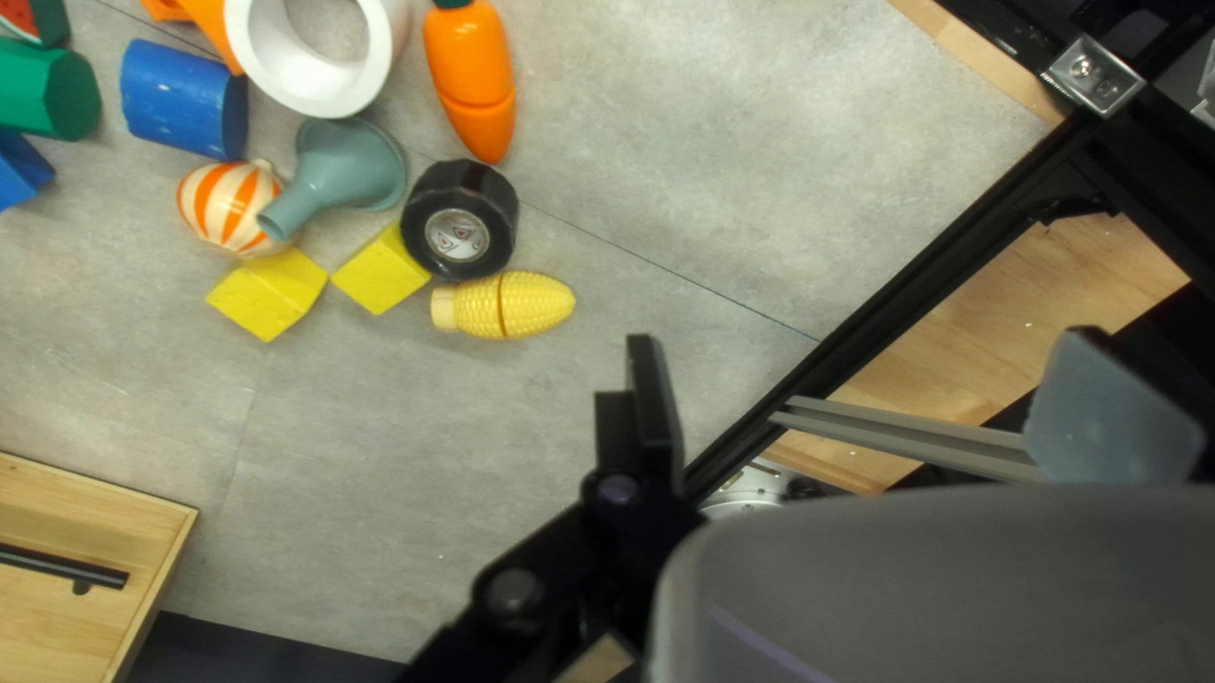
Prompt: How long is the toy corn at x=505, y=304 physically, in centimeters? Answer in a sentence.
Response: The maximum extent of the toy corn at x=505, y=304 is roughly 7.9 centimeters.

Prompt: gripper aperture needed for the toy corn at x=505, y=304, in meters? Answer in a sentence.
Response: The real-world width of the toy corn at x=505, y=304 is close to 0.036 meters.

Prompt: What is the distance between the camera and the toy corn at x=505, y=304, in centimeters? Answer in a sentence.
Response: Measured from the camera, the toy corn at x=505, y=304 is 36.2 centimeters away.

